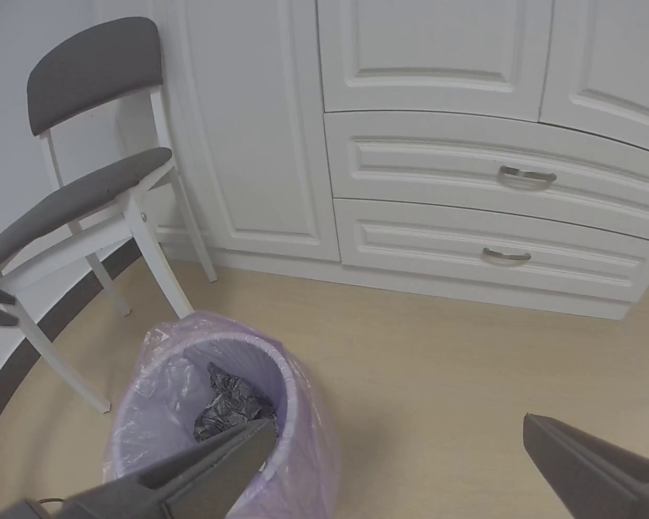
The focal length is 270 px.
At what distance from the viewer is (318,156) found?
0.576m

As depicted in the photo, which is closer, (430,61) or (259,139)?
(430,61)

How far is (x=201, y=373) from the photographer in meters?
0.345

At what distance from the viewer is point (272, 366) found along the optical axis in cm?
30.8

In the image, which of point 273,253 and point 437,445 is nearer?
point 437,445

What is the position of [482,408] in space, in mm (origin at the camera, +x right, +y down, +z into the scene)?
(282, 276, 394)

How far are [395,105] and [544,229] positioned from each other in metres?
0.387

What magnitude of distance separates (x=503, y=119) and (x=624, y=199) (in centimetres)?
29.9

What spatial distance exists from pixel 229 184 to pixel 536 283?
81.3 centimetres

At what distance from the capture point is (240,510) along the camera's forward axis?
172 mm

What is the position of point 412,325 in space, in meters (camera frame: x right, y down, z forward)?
(0.206, 0.157, 0.603)

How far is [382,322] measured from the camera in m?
0.631

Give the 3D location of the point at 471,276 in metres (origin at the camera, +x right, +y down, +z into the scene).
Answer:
(0.344, 0.035, 0.574)

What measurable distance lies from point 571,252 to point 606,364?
0.284 m

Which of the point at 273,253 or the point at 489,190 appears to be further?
the point at 273,253

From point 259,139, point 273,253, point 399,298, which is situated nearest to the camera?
point 259,139

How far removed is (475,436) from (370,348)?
0.936 ft

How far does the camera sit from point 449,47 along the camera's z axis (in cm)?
35.8

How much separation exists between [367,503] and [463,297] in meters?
0.517

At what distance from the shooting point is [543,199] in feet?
1.337

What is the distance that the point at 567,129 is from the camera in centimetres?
32.6

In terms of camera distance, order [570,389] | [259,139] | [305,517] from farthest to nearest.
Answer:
[259,139], [570,389], [305,517]

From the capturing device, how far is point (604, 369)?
0.361 meters
